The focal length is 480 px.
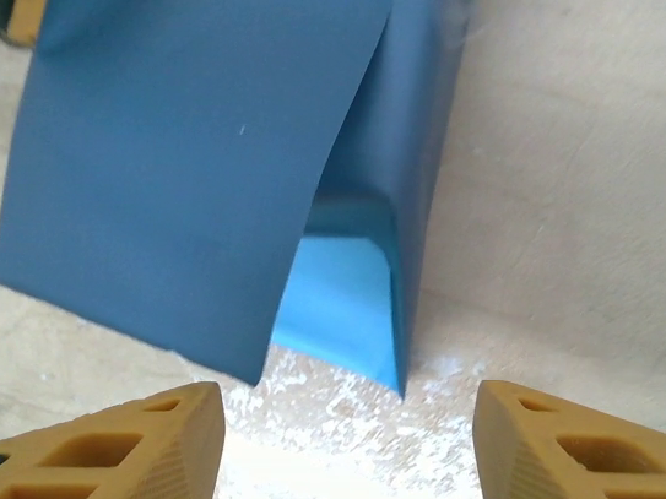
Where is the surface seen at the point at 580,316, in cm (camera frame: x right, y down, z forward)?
(9.2, 2.5, 17.7)

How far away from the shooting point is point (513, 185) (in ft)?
0.62

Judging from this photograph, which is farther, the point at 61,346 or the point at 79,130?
the point at 61,346

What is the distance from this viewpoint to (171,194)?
14.0 centimetres

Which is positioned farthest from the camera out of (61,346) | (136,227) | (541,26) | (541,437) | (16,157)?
(61,346)

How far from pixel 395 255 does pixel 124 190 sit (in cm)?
8.5

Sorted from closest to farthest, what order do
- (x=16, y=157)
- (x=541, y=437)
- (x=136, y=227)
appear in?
(x=541, y=437) → (x=136, y=227) → (x=16, y=157)

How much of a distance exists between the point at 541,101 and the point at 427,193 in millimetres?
65

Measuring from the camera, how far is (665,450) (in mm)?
66

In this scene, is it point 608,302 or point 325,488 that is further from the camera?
point 325,488

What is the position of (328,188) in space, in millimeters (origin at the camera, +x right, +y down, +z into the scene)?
(-1, -18, 139)

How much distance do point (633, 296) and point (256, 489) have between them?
172mm

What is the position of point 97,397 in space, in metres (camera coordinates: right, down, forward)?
(-0.116, 0.073, 0.244)

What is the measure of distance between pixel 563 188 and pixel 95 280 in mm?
168

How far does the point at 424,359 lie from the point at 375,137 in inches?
3.95

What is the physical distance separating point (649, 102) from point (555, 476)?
17.0cm

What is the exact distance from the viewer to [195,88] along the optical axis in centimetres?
14.5

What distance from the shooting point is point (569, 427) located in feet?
0.24

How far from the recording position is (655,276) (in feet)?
0.56

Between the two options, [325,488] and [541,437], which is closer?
[541,437]

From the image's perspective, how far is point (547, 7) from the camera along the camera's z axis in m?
0.19

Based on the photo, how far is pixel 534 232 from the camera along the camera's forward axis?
0.608ft

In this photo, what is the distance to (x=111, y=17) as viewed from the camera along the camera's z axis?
16.3 cm
